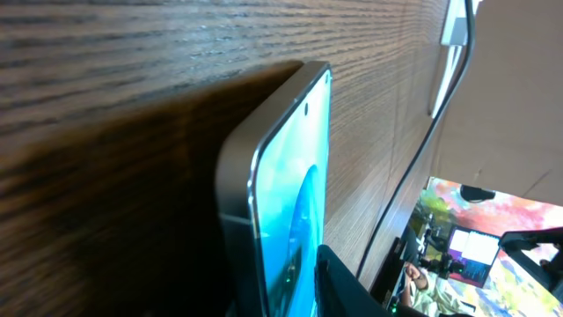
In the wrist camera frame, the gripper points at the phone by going up.
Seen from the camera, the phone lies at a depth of 5.5 cm.
